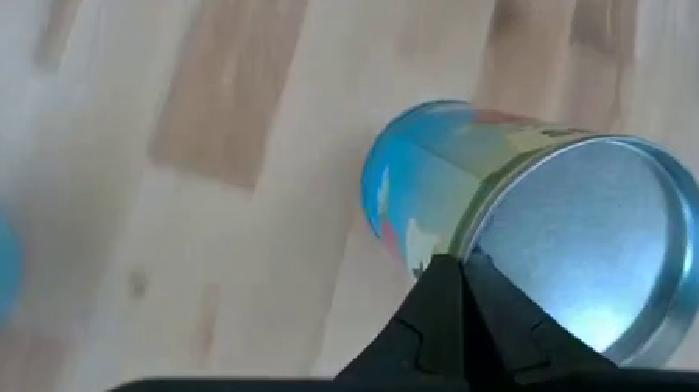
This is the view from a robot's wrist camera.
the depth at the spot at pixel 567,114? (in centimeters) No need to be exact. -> 24 centimeters.
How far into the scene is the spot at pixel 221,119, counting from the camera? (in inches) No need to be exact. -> 8 inches.
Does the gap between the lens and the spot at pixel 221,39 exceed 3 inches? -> Yes.
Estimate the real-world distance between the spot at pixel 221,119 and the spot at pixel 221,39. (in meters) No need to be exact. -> 0.03 meters.
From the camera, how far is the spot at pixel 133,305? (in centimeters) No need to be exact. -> 20 centimeters.
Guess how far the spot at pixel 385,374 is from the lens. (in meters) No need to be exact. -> 0.06 meters.
